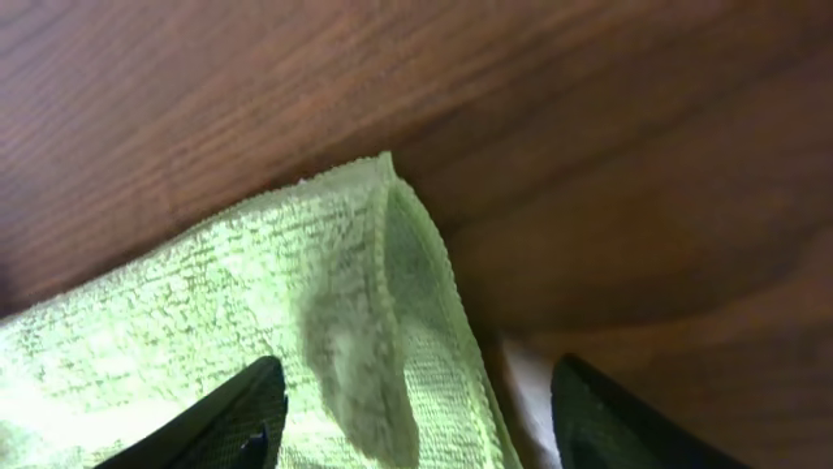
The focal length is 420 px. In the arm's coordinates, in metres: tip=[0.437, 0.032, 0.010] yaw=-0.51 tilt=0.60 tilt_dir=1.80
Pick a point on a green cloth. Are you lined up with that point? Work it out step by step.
Green cloth: pixel (117, 352)
Where the gripper would land if lowered vertically: (411, 387)
Error right in the picture ≈ -0.104 m
Error up in the picture ≈ -0.004 m
Picture right, in the arm's axes = (cos(yaw), sin(yaw)) = (cos(-0.51), sin(-0.51)) = (0.873, -0.488)
Picture up, in the arm's axes = (-sin(yaw), cos(yaw)) = (0.488, 0.873)
Move = error right * picture right + error up * picture up = -0.104 * (0.873, -0.488) + (-0.004) * (0.488, 0.873) = (-0.093, 0.047) m
Target = tip + move = (0.437, 0.032) + (-0.093, 0.047) = (0.344, 0.079) m
Length of the move = sqrt((-0.093)^2 + 0.047^2) = 0.104 m
Lined up (within 0.02 m)? 0.104 >= 0.02, so no
